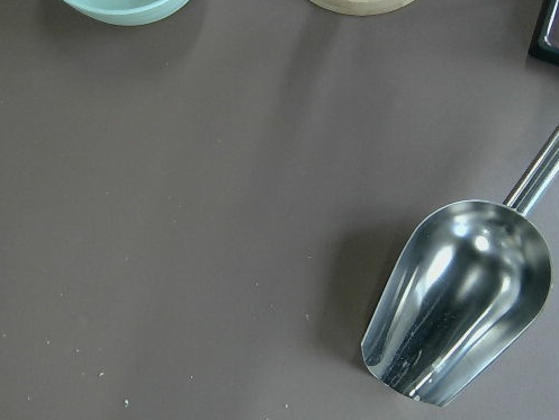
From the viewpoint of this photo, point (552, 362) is 38 centimeters away.
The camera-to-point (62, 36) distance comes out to 42 centimeters.
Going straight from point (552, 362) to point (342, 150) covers 22 centimeters.
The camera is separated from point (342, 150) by 40 centimeters.
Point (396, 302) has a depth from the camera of 36 centimeters.
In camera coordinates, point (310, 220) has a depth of 39 centimeters.
